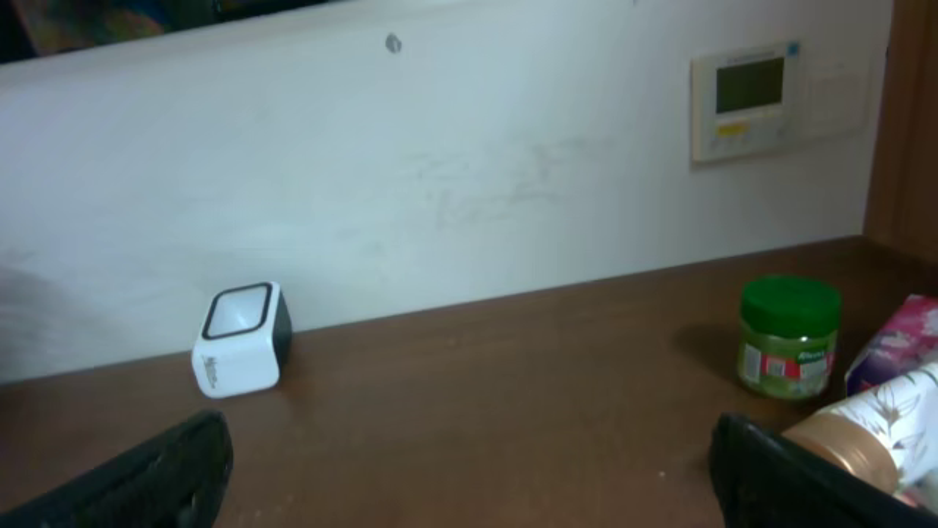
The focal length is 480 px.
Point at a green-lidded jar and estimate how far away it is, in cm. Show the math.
Location: (789, 310)
Edge pixels: (779, 398), (795, 277)
Span in the image = √((795 - 779)² + (398 - 277)²) = 122 px
Actual span ≈ 9.8 cm
Distance from the camera = focal length · actual span / span in the image = 480 · 9.8 / 122 = 38.6 cm
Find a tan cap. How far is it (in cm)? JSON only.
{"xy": [828, 434], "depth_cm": 24.1}
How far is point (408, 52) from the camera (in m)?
0.549
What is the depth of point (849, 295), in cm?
51.1
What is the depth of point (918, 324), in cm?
35.2
